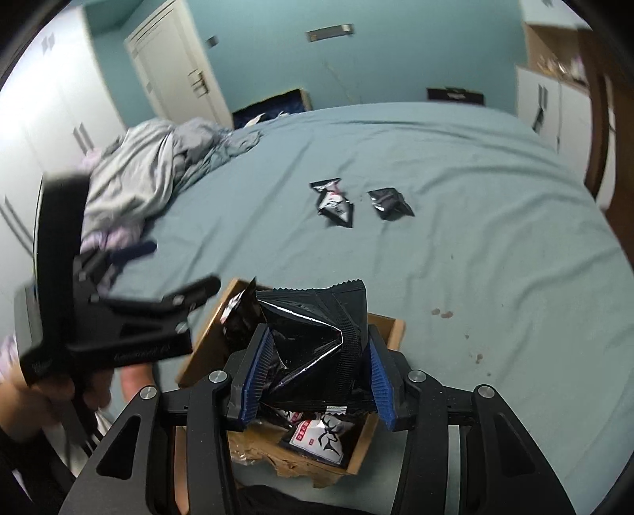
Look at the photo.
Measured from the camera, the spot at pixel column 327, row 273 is 32.7 centimeters away.
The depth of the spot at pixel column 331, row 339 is 10.5 centimeters.
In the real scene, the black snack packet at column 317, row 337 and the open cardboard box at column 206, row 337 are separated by 16.6 centimeters, point to point.
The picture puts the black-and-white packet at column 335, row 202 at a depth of 37.3 centimeters.
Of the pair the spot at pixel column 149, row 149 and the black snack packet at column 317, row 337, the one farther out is the spot at pixel column 149, row 149.
